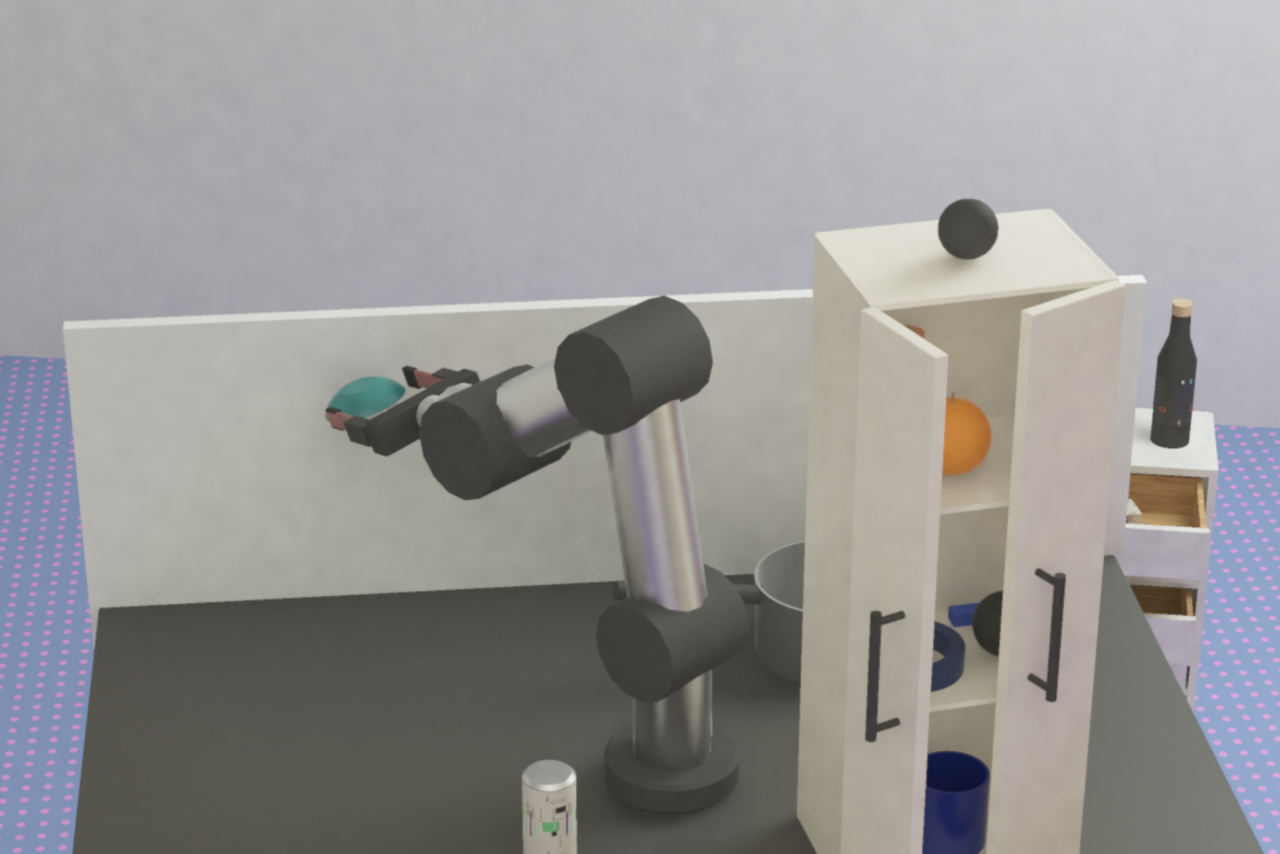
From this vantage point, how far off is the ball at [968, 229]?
Around 9.0 feet.
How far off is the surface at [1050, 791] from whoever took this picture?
9.6 feet from the camera.
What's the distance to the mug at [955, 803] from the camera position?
Somewhere near 9.9 feet.
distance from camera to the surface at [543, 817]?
It's roughly 9.7 feet from the lens.
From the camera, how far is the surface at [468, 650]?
About 11.2 feet.
